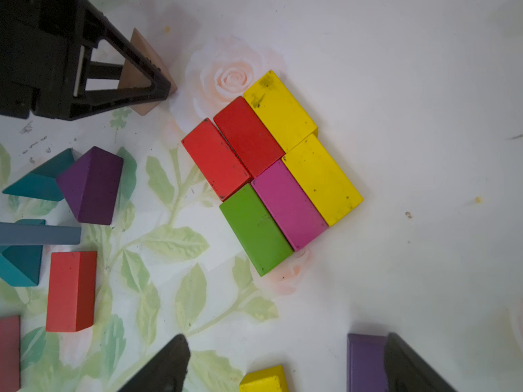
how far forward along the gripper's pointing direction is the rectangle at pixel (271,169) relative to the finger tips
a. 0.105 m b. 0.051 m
a.
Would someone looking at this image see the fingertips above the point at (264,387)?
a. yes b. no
a.
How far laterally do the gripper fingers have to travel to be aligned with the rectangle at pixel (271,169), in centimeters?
left 1.2 cm
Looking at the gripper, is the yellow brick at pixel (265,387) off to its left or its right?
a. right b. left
b.
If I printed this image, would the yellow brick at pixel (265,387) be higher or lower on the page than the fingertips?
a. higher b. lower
b.
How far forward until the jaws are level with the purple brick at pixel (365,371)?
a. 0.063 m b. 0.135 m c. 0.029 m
c.
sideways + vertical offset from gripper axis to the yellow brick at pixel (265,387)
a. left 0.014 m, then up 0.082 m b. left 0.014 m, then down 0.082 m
b.
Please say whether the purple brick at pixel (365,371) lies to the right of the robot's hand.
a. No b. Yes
b.
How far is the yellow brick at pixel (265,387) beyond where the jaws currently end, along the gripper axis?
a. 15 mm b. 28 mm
b.
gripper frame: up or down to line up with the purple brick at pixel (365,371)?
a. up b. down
b.
